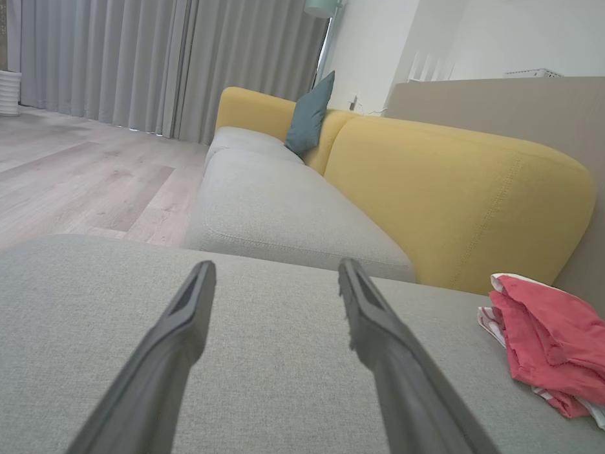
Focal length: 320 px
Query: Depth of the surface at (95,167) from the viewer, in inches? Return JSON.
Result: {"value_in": 73.3}
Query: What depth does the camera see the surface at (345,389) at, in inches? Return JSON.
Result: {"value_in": 11.5}
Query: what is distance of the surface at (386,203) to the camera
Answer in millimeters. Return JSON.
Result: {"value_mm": 1094}
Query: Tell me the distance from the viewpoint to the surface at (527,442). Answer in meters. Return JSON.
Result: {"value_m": 0.297}
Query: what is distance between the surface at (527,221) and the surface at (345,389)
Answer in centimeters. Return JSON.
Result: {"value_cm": 64.2}
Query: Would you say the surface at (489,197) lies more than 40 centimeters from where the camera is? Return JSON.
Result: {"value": true}
